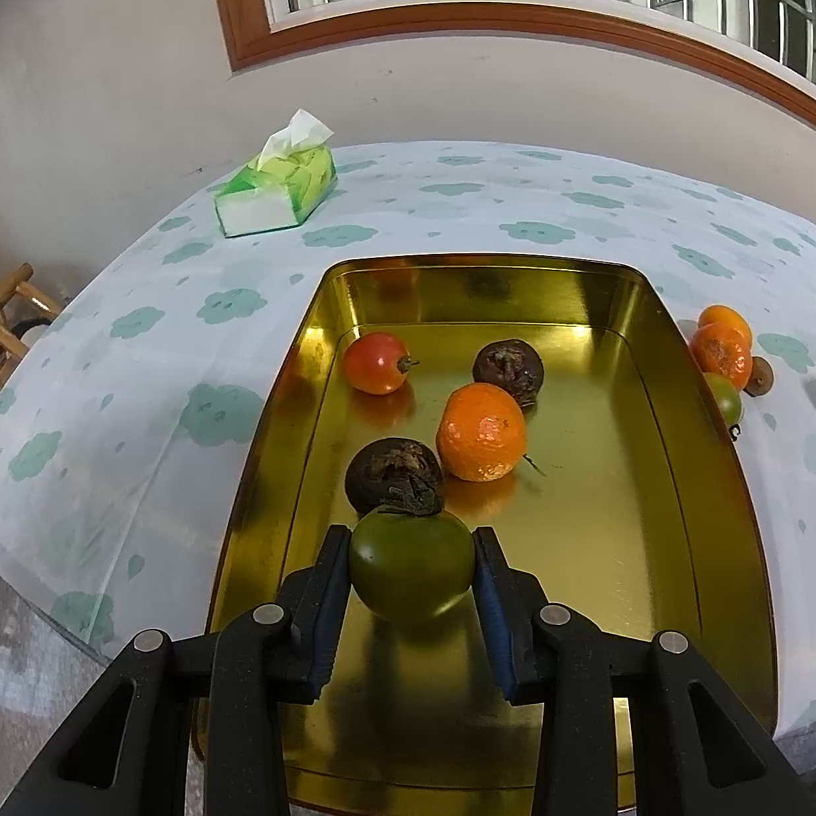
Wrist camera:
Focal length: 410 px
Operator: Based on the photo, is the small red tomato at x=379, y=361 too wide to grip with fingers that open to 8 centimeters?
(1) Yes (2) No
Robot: (2)
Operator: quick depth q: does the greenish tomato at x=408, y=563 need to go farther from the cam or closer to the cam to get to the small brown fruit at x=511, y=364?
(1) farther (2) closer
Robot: (1)
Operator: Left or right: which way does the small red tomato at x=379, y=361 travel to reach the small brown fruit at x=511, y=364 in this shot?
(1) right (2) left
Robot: (1)
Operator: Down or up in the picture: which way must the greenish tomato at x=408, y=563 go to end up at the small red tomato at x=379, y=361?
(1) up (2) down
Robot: (1)
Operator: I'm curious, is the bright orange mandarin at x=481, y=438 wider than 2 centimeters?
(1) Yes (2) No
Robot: (1)
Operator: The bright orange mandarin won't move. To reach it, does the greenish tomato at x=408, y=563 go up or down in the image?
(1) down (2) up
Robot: (2)
